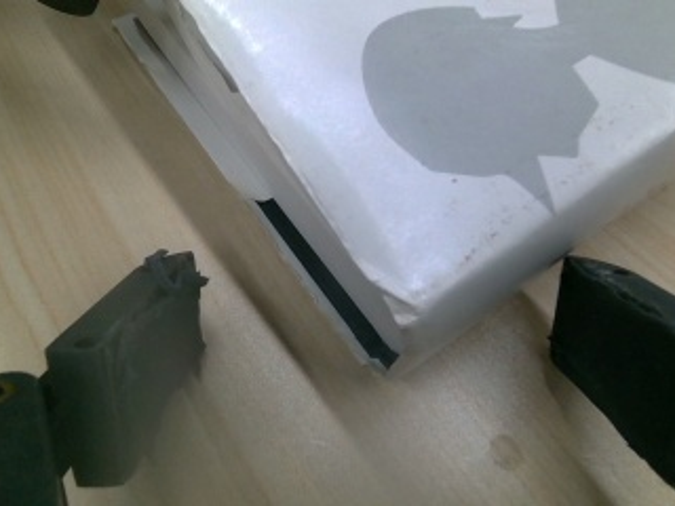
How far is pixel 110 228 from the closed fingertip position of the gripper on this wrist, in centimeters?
6.8

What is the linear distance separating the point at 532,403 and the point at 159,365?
74mm

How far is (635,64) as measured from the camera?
8.3 centimetres

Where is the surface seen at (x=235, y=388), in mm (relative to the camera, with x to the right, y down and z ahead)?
(-22, 29, 97)

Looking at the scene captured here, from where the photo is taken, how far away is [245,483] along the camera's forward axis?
88 mm

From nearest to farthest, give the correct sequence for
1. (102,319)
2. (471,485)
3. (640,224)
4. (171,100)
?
(102,319) → (471,485) → (640,224) → (171,100)

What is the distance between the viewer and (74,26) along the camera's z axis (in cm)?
15.8

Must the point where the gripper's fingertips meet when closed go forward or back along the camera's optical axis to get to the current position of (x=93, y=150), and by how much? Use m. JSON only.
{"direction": "forward", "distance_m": 0.018}

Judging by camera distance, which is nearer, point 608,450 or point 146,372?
point 146,372

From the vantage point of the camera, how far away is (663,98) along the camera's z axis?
3.16 inches

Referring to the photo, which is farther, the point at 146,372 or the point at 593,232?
the point at 593,232

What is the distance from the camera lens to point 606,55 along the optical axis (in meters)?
0.083

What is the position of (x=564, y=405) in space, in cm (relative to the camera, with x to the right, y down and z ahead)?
(4.7, 3.2, 9.5)

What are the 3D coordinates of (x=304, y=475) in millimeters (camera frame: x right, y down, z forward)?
(-6, 43, 89)

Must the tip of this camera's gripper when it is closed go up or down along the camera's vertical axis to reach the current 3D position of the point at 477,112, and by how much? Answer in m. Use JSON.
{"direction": "up", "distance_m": 0.030}

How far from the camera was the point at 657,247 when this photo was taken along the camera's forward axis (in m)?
0.113

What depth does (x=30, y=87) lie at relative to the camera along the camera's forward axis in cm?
14.3

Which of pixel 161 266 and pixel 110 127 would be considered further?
pixel 110 127

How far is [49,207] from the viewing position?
120 millimetres

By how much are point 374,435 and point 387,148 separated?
5.7 cm

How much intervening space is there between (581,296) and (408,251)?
0.035 metres

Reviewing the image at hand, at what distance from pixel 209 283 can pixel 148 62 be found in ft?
0.281

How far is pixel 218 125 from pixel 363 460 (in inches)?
3.71

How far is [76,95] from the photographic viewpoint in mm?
141

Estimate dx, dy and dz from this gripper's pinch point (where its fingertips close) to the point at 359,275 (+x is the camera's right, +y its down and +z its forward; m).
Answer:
(-0.005, -0.003, -0.043)

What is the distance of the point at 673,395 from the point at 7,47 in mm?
202

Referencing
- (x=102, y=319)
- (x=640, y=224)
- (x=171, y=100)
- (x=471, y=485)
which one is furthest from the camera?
(x=171, y=100)
